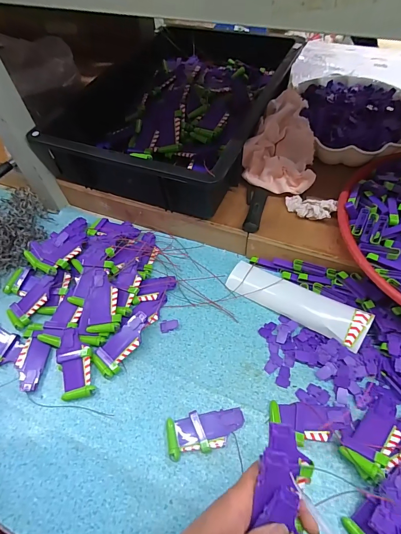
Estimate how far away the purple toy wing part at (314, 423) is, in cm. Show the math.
Endpoints: (268, 419), (350, 423)
True span ≈ 9.5 cm
Apparent span = √((350 − 268)² + (423 − 419)²) = 82 px
Focal length ≈ 310 px
Depth = focal length × true span / apparent span = 310 × 9.5 / 82 = 35.9 cm
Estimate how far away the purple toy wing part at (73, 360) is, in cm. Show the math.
Endpoints: (70, 329), (77, 399)
True span ≈ 9.3 cm
Apparent span = √((77 − 70)² + (399 − 329)²) = 70 px
Depth = focal length × true span / apparent span = 310 × 9.3 / 70 = 41.2 cm
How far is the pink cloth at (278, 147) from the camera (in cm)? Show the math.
Endpoints: (289, 87), (289, 194)
True span ≈ 17.1 cm
Apparent span = 194 − 87 = 107 px
Depth = focal length × true span / apparent span = 310 × 17.1 / 107 = 49.5 cm
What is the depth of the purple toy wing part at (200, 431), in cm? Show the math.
Endpoints: (166, 442), (244, 419)
True span ≈ 9.5 cm
Apparent span = √((244 − 166)² + (442 − 419)²) = 81 px
Depth = focal length × true span / apparent span = 310 × 9.5 / 81 = 36.4 cm
